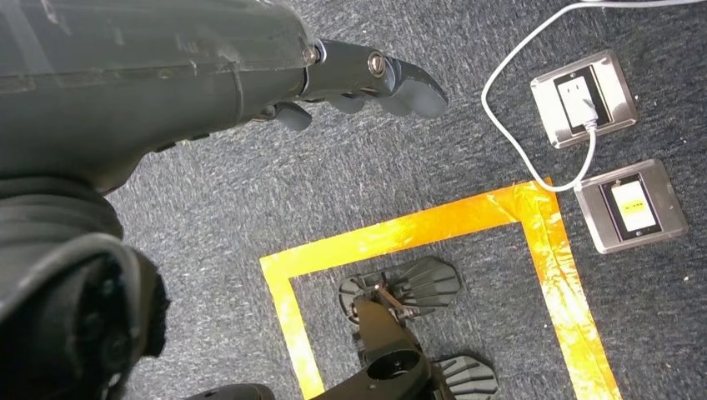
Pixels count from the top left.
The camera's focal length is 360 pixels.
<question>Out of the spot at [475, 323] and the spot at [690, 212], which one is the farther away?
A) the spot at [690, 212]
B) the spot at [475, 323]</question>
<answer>B</answer>
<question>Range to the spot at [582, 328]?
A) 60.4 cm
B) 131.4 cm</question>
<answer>A</answer>
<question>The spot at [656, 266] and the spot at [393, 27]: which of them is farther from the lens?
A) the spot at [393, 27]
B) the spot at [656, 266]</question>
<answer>A</answer>
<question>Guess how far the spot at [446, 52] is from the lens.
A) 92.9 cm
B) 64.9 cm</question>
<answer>B</answer>
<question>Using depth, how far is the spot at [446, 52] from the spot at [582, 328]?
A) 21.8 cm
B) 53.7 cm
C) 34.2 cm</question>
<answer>B</answer>
